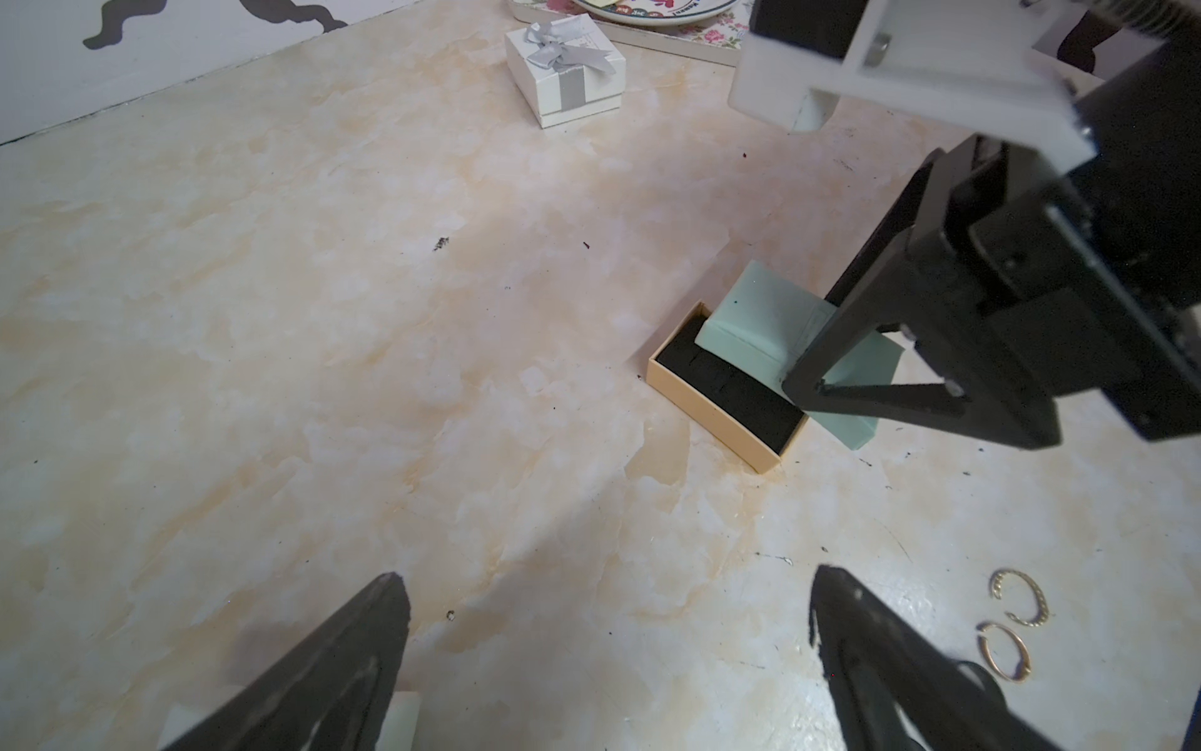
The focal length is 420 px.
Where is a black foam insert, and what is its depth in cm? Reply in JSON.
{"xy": [769, 415], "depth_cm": 20.5}
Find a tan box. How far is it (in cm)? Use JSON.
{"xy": [669, 384], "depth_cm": 22.2}
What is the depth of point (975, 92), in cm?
10.6
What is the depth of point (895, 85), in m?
0.111
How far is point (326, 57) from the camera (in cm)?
38.4
